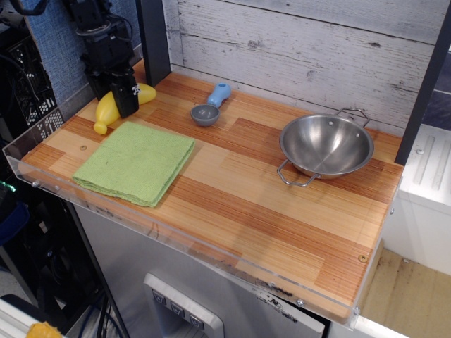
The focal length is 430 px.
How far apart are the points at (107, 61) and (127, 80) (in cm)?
3.5
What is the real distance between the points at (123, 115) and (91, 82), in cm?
6.0
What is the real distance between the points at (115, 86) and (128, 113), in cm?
4.5
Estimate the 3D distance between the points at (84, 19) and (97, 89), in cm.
9.6
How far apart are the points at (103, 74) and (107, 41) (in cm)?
5.5
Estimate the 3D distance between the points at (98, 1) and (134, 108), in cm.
12.9
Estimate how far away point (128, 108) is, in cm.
52.9
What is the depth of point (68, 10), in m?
0.473
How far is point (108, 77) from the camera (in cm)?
52.4
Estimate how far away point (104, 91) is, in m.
0.550
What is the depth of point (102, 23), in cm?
48.0
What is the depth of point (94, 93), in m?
0.546
